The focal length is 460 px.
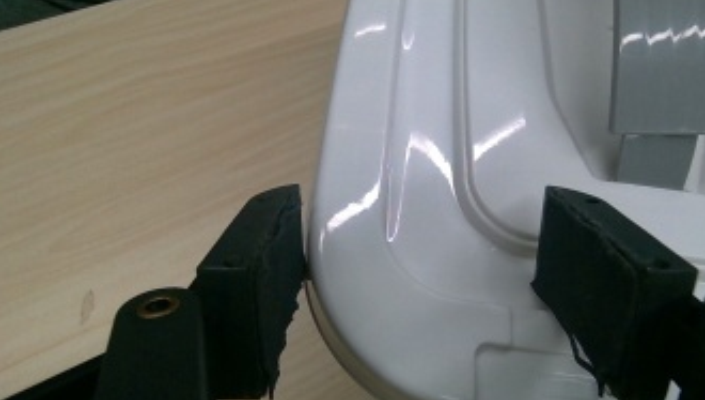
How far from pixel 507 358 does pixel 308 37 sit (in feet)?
0.938

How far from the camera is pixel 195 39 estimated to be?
32.5 centimetres

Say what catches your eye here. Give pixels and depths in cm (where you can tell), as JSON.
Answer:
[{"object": "lid", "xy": [443, 103]}, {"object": "handle", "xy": [667, 48], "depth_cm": 12.3}]

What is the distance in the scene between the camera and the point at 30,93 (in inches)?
11.70

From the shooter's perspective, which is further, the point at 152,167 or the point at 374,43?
the point at 152,167

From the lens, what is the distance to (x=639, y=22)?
4.82 inches

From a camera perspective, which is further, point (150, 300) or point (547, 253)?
point (547, 253)

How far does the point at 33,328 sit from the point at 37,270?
0.030 metres

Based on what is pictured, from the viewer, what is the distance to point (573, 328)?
8.5 centimetres

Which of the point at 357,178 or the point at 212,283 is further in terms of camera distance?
the point at 357,178

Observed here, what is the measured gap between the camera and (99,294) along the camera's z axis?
0.762 ft

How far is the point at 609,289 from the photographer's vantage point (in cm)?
7.3

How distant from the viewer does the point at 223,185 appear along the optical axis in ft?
0.868

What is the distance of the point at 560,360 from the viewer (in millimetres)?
89

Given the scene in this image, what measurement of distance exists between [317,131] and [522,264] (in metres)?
0.189

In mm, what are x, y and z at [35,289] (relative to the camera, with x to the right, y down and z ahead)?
(-154, 44, 233)

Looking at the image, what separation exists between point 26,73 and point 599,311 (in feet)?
1.158

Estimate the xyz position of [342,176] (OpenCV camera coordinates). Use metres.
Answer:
(-0.002, -0.006, 0.111)
